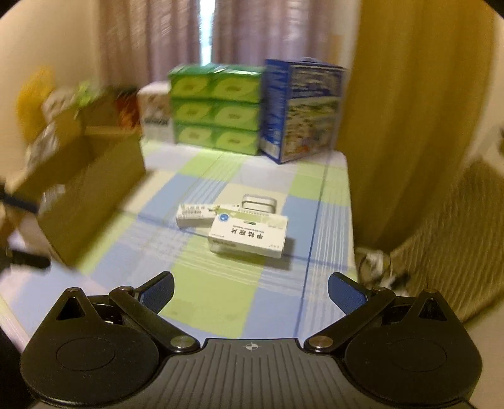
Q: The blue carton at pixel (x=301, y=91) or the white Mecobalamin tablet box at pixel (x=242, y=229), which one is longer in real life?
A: blue carton
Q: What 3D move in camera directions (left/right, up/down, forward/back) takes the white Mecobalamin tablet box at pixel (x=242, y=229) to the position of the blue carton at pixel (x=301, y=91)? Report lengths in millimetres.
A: 140 to the right, 331 up and 123 forward
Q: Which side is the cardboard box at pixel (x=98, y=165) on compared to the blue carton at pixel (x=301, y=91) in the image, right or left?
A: left
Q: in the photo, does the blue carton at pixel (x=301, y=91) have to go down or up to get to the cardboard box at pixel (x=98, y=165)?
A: down
